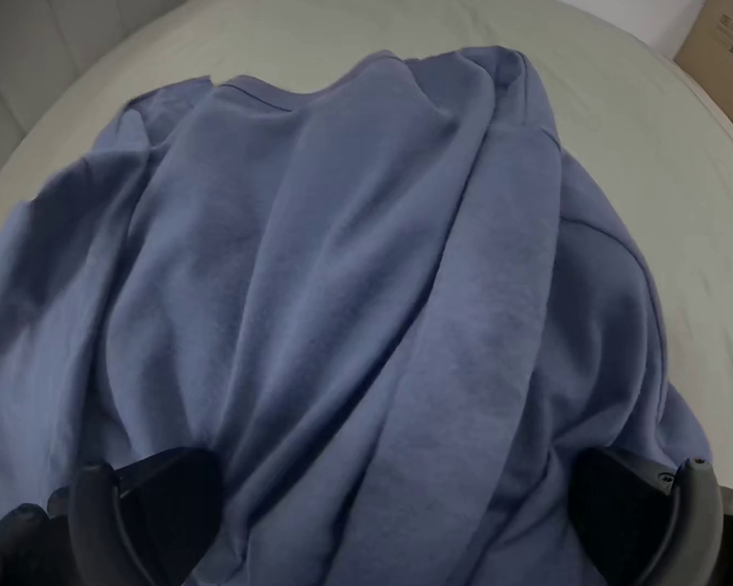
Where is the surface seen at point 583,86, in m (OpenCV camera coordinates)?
(0.160, -0.162, 0.162)

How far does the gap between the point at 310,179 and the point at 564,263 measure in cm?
8.7

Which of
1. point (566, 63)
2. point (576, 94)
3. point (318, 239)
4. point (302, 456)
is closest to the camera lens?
point (302, 456)

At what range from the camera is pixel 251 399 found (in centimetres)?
7.9

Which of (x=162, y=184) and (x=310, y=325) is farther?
(x=162, y=184)

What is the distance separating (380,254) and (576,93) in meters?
0.208

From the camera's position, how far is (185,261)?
9.5cm

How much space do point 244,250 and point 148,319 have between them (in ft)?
0.141

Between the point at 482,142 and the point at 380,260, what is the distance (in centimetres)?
5.6

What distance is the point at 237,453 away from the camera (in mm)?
75

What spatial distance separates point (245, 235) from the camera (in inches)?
3.90

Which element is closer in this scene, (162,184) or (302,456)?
(302,456)

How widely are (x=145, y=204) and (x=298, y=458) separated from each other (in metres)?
0.113

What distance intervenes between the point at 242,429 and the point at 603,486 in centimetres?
9.7

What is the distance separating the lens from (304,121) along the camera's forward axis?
111 mm

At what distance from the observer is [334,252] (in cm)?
8.7

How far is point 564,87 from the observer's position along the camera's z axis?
157mm

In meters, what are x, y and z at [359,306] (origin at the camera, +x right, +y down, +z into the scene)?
(-0.002, 0.004, 0.081)

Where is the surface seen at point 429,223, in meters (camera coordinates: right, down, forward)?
(0.017, -0.019, 0.084)

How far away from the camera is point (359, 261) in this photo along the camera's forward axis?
0.082 m

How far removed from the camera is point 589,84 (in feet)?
0.546

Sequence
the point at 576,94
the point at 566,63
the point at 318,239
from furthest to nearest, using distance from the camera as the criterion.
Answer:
the point at 566,63
the point at 576,94
the point at 318,239

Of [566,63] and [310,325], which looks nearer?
[310,325]
